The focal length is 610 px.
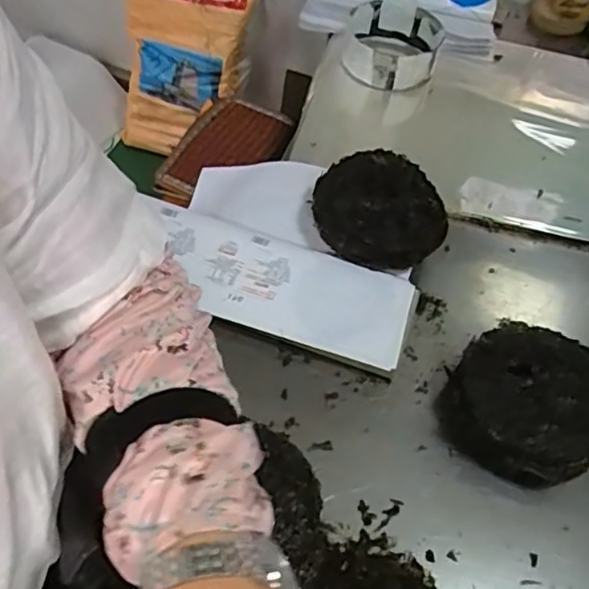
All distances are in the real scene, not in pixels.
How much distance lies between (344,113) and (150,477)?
1.228 metres

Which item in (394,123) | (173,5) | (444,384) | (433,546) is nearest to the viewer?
(433,546)

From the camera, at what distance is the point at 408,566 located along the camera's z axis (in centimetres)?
74.1

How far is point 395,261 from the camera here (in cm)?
93.2

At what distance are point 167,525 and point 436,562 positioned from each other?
0.602m

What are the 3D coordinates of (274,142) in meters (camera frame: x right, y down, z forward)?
(-0.049, -0.362, 1.447)

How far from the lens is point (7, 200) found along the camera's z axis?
9.85 inches

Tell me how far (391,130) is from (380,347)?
615 mm

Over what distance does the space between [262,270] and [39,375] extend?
2.182ft

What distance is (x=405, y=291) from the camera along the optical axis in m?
0.934

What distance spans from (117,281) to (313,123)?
1216 millimetres

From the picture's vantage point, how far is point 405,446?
0.848m

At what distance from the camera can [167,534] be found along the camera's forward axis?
0.246 metres

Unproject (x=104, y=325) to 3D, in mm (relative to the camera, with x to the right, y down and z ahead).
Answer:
(-101, 16, 320)

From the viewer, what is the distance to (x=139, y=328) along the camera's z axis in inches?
12.44

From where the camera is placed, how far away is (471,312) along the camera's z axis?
0.985 meters

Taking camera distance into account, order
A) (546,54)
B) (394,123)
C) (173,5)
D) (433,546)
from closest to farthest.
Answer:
(433,546)
(394,123)
(546,54)
(173,5)

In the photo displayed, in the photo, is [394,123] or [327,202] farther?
[394,123]

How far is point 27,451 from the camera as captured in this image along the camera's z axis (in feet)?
0.899

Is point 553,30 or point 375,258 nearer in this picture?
point 375,258

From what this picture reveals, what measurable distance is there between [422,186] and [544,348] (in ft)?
1.030

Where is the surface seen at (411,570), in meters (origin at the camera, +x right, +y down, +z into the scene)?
(0.142, 0.336, 0.740)

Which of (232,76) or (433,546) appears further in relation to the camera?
(232,76)
